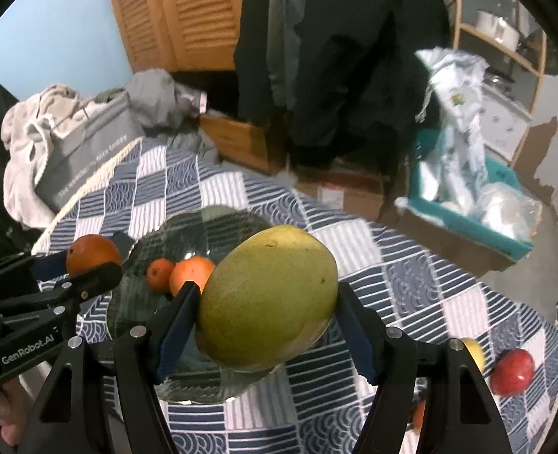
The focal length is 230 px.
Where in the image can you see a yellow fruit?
(474, 352)

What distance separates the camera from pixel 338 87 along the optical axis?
1.319 ft

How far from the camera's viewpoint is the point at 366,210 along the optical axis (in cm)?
64.4

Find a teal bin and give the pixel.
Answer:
(473, 224)

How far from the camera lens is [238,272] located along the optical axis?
0.293ft

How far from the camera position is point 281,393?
0.610ft

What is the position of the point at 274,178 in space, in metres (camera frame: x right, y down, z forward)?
(-0.018, -0.188, 0.893)

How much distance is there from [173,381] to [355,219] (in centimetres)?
30.6

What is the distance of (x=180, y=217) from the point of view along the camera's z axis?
13.29 inches

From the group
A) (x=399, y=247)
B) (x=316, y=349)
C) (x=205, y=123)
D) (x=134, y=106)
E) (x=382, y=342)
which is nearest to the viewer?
(x=382, y=342)

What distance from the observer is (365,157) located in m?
0.70

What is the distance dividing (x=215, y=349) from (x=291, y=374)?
0.489 feet

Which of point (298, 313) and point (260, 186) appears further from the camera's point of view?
point (260, 186)

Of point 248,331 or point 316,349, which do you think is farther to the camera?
point 316,349

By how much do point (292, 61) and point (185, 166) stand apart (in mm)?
307

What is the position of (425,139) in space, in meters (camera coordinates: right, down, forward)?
(0.349, -0.206, 0.445)

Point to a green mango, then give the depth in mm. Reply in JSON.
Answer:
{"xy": [266, 297], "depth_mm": 84}

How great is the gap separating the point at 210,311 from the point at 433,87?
450 mm

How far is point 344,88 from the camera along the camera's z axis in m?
0.41

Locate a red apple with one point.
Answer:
(512, 371)

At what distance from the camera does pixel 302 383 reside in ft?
0.63
